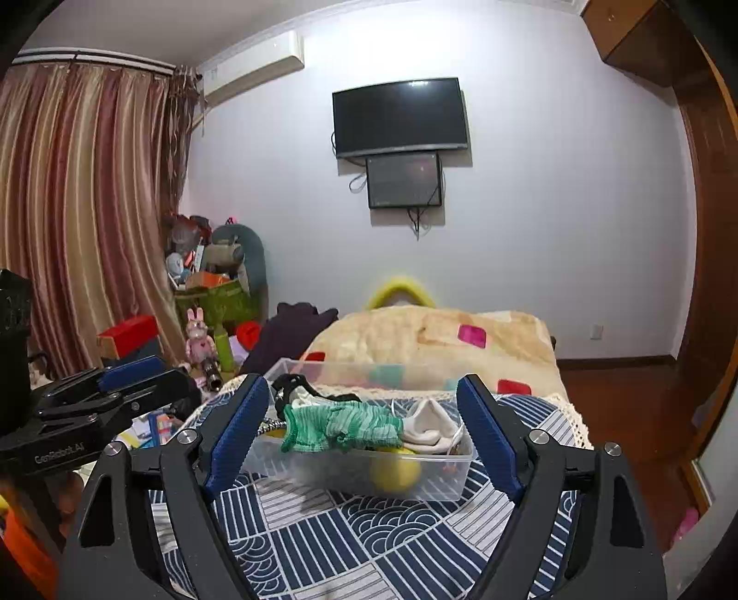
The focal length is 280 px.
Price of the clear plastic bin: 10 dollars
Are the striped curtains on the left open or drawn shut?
Drawn shut
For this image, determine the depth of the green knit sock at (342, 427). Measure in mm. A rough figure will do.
206
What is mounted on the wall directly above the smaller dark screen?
A larger flat-screen TV
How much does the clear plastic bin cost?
The clear plastic bin costs 10 dollars.
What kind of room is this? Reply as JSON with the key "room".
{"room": "bedroom"}
